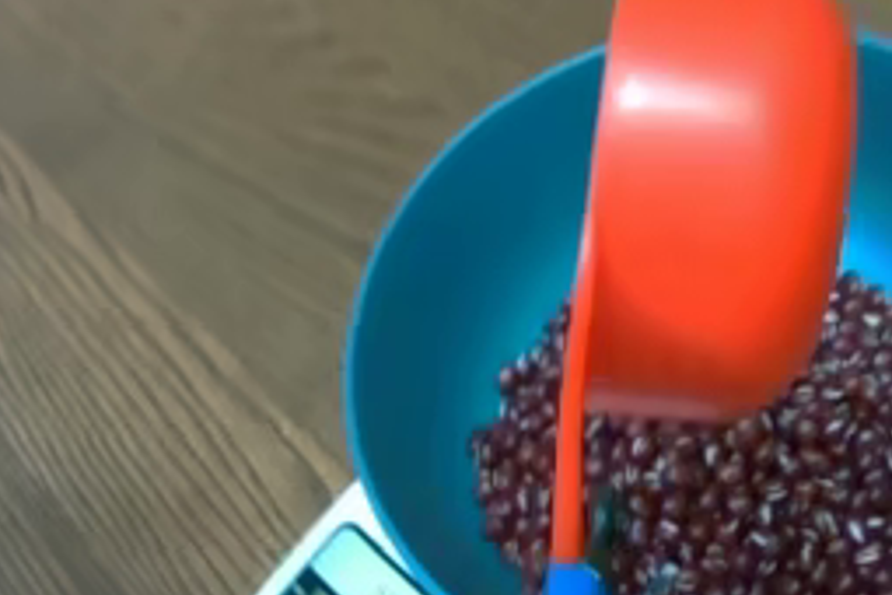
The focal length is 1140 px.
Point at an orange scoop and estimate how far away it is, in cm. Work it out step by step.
Pixel: (725, 113)
Edges: (580, 241), (833, 275)
Apparent size = √((833 - 580)² + (275 - 241)²) = 255 px
True size ≈ 3.0 cm
Depth = focal length × true size / apparent size = 1140 × 3.0 / 255 = 13.4 cm
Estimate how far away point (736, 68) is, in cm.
12.5
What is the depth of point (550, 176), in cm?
31.3
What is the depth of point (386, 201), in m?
0.42
